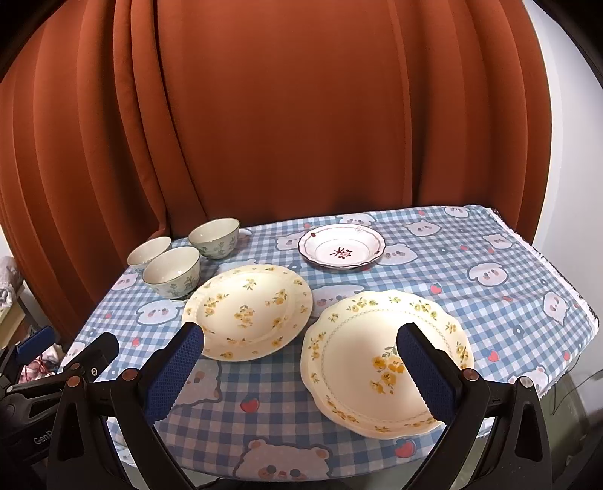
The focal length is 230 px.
camera to the point at (306, 294) distance pls
Maybe 13.5 inches.
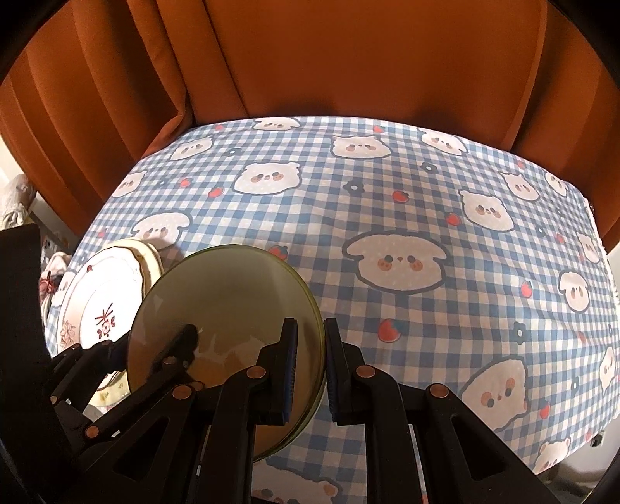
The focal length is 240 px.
camera to the point at (363, 206) distance pls
Maybe 11.3 inches.
